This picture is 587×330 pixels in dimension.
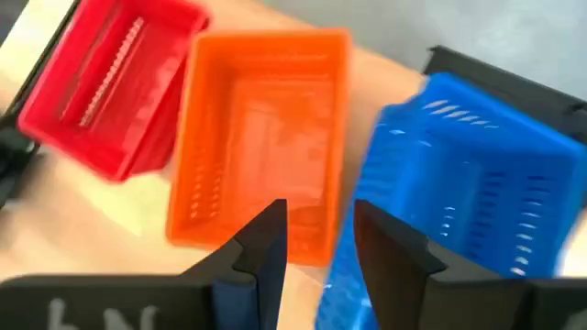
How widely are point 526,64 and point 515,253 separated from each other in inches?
50.28

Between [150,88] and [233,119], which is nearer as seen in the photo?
[233,119]

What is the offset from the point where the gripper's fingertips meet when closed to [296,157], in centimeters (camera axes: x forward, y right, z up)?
(13.4, -0.6, 2.4)

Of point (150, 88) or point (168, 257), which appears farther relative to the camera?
point (168, 257)

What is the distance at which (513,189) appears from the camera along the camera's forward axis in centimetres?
19.7

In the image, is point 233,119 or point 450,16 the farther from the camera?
point 450,16

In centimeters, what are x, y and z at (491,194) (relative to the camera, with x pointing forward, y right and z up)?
(21.1, 14.5, -2.2)

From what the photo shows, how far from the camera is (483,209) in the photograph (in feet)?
0.699

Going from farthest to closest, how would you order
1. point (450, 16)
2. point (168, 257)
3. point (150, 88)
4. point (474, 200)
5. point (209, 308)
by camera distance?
point (450, 16) → point (168, 257) → point (150, 88) → point (474, 200) → point (209, 308)

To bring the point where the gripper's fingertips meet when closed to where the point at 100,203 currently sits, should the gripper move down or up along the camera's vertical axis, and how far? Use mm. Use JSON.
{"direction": "down", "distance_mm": 45}

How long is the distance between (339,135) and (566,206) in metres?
0.138

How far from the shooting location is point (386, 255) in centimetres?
7.6

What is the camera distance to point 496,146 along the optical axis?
0.654 ft

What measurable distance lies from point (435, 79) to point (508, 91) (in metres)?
0.700

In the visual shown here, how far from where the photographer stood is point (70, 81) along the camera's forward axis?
261 mm

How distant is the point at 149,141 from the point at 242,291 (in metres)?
0.221

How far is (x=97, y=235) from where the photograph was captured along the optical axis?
1.496 feet

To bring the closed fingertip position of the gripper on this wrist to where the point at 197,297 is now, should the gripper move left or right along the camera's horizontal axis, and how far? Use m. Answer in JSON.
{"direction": "left", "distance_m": 0.021}

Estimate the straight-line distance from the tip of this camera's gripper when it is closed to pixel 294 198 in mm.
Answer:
131

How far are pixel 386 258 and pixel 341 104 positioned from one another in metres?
0.128

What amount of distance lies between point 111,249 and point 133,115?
274 millimetres

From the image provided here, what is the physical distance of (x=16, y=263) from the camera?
478mm

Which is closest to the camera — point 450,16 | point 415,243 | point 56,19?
point 415,243

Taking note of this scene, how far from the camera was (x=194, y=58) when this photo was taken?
0.212 m

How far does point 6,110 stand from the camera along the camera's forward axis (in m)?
0.486

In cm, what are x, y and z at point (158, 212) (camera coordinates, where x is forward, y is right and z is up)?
(44.2, -20.2, -7.3)

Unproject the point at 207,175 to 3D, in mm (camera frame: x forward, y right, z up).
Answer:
(232, -66, -9)
